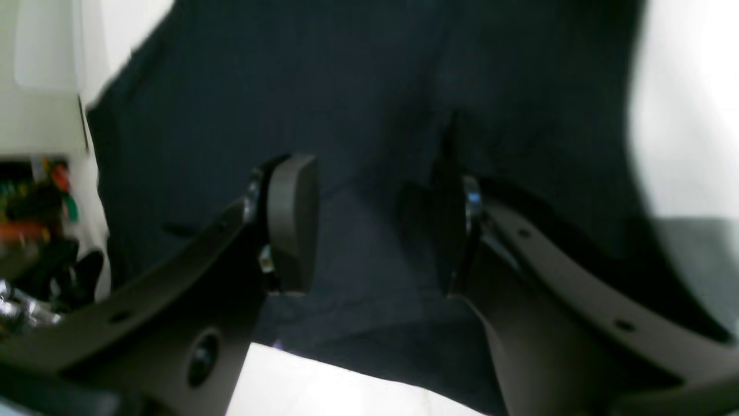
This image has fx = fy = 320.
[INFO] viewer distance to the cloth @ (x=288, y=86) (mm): 216
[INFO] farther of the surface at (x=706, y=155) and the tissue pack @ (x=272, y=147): No tissue pack in this image
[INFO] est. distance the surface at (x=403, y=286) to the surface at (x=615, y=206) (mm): 102
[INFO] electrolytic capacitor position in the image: No electrolytic capacitor in view
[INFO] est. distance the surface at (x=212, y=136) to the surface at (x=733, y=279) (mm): 323
